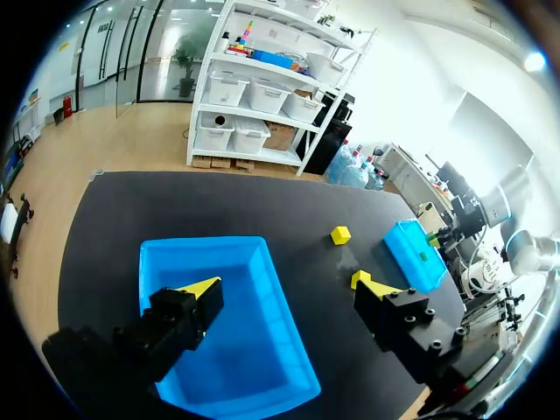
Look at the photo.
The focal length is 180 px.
- What's the depth to point (263, 70)?
- 1313 millimeters
- Find the real distance, not the image one, between point (175, 258) and point (186, 177).
- 217 millimeters
- If I'm looking through this camera, how far away is point (353, 99)?
- 1583 millimeters
- Based on this photo, what's the distance between point (406, 115) and point (263, 70)?
- 2510 millimeters
- how far apart point (339, 269) and point (353, 99)
- 1891 millimeters
- What's the range from the camera to point (186, 177)?
- 360 millimeters
